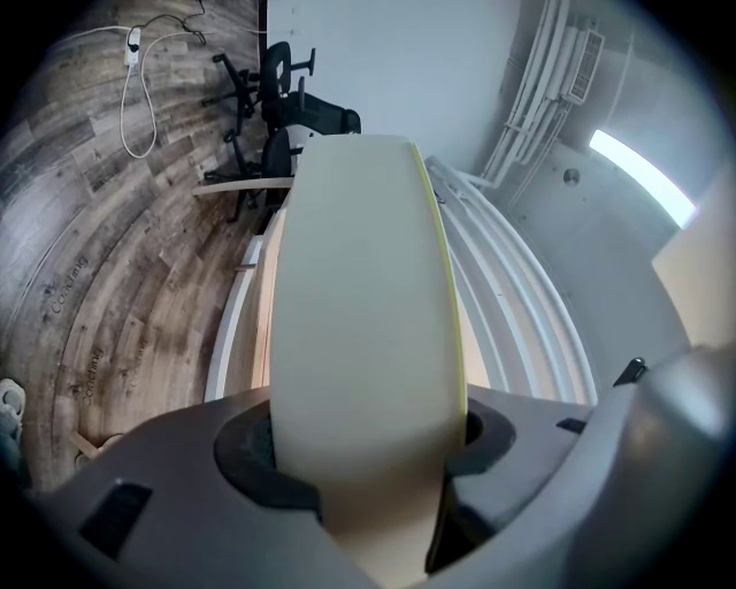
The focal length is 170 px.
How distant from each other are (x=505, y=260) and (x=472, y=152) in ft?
5.931

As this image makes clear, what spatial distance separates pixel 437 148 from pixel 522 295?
6.608ft

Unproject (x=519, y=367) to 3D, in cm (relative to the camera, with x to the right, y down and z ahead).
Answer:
(107.3, 51.8, 93.5)

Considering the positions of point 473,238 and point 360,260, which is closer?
point 360,260

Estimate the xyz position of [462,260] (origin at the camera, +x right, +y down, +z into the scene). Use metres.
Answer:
(0.926, -0.321, 1.530)

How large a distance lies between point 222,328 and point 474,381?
1832 mm

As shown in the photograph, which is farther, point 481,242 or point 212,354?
point 481,242

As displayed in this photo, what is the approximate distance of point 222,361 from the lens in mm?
874

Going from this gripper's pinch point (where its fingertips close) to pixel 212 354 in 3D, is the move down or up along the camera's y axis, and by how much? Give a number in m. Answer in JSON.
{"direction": "down", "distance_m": 0.340}

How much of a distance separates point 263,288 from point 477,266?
1600mm

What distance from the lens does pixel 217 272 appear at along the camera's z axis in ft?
3.212

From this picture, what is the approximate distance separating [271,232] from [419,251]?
36.6 centimetres

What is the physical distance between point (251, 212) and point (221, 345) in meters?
1.191

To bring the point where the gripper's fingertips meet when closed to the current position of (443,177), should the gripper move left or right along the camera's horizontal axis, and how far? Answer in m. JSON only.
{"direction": "right", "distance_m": 0.906}

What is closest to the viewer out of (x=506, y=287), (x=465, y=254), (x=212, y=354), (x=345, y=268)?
(x=345, y=268)

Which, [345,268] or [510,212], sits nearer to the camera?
[345,268]

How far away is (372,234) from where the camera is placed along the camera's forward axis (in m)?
0.071

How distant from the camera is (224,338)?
0.956m

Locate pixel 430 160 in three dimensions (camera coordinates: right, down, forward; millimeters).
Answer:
(838, -1743, 1865)

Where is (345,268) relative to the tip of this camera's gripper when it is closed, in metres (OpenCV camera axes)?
(-0.016, -0.064, -0.041)

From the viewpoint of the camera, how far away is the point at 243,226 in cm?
125.5

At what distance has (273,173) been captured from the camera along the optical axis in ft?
2.822

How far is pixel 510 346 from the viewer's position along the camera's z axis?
102.4 cm

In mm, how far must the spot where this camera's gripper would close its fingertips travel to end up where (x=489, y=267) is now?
1451

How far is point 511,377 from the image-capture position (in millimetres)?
966

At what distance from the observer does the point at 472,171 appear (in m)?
1.968

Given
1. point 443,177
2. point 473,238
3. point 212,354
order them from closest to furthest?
point 212,354 → point 473,238 → point 443,177
